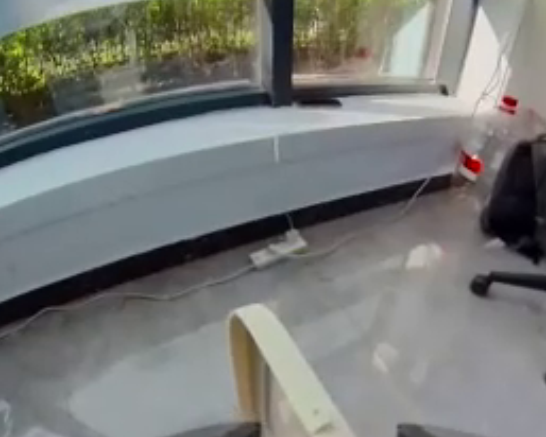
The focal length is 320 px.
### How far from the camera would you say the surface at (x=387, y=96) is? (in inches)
The surface at (x=387, y=96) sits about 52.2 inches away.

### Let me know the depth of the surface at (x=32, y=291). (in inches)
Looks like 35.2 inches.

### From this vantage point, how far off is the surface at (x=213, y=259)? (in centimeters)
It's roughly 107.8 centimeters from the lens.

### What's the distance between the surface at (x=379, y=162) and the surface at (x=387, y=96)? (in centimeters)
Somewhere around 38.4 centimeters.

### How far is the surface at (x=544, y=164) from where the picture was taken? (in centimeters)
That's 89.8 centimeters.

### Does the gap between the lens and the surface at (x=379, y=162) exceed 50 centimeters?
yes

